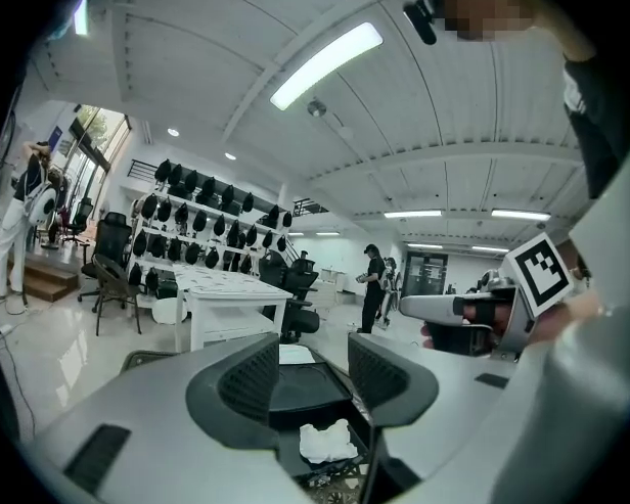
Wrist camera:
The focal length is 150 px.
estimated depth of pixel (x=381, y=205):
147.1 inches
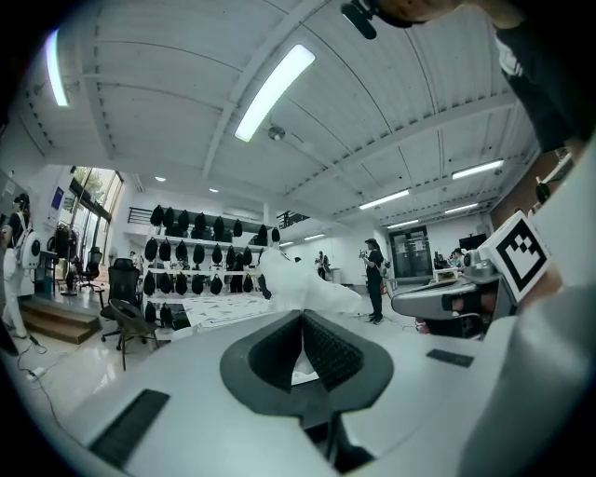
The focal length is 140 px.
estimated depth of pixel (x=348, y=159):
85.4 inches
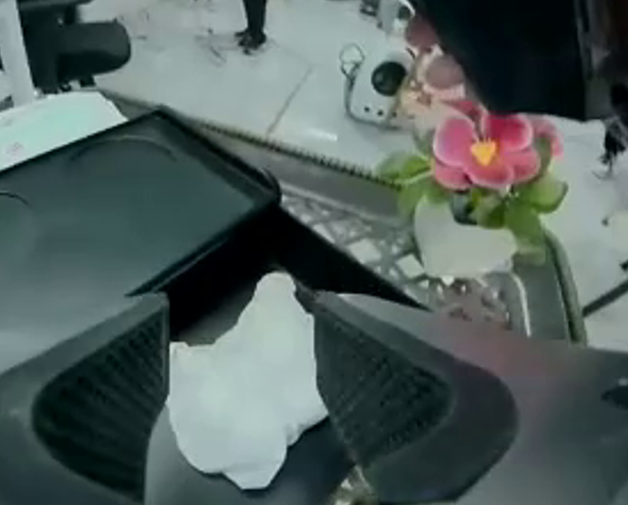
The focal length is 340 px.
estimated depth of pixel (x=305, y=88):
79.9 inches
